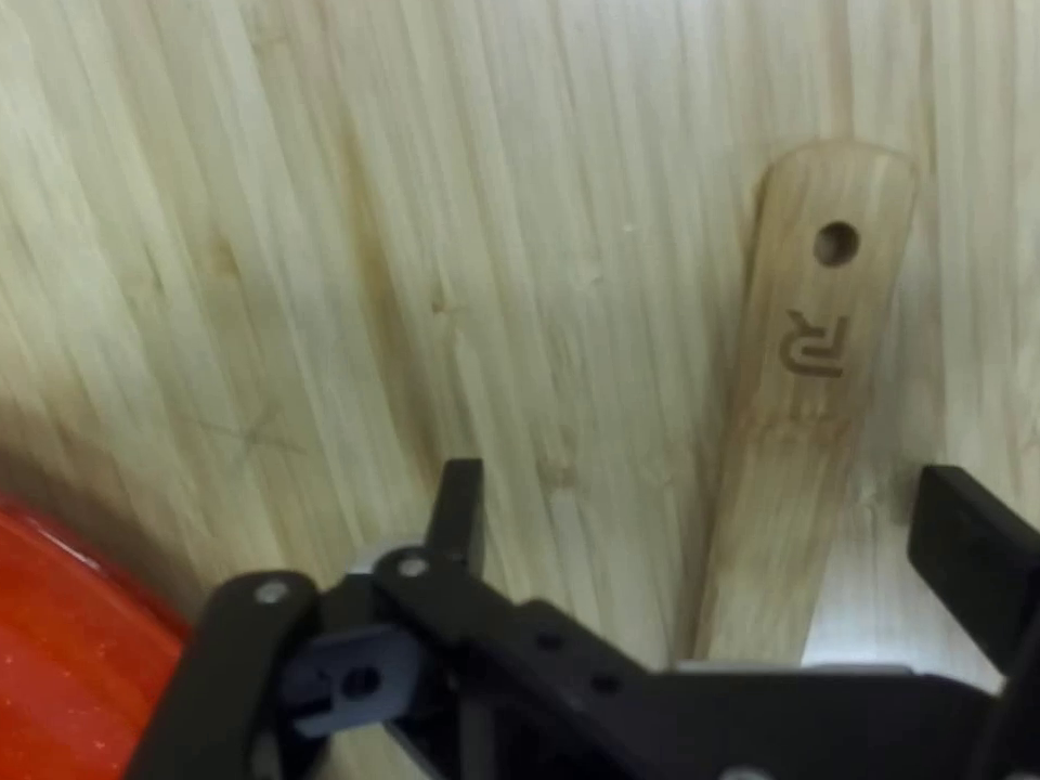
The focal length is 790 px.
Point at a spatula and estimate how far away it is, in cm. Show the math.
Pixel: (793, 488)
Opposite edges: (734, 392), (865, 414)
Span in pixels = √((865 − 734)² + (414 − 392)²) = 133 px
Physical span ≈ 2.4 cm
Distance = focal length × physical span ÷ span in pixels = 790 × 2.4 ÷ 133 = 14.3 cm
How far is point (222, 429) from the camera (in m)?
0.164
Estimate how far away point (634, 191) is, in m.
0.144
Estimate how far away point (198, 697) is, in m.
0.088
